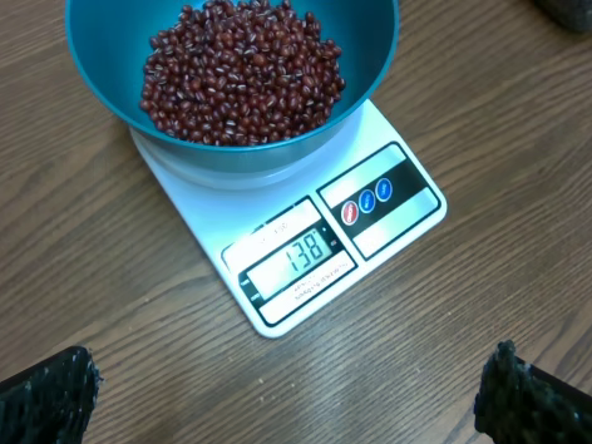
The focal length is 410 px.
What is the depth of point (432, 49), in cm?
33.0
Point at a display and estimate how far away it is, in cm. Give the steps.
Position in the image: (300, 256)
Opposite edges: (256, 286), (324, 239)
Apparent size = sqrt((324 - 256)^2 + (286 - 239)^2) = 83 px
Physical size: about 5.1 cm
Depth = focal length * physical size / apparent size = 410 * 5.1 / 83 = 25.2 cm
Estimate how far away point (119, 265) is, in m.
0.263
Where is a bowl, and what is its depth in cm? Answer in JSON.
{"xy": [111, 26], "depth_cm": 22.6}
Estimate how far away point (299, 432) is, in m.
0.240
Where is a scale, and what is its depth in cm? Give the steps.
Position in the image: (297, 226)
Opposite edges: (197, 240), (383, 116)
Apparent size = sqrt((383 - 197)^2 + (240 - 116)^2) = 224 px
Physical size: about 15.0 cm
Depth = focal length * physical size / apparent size = 410 * 15.0 / 224 = 27.5 cm
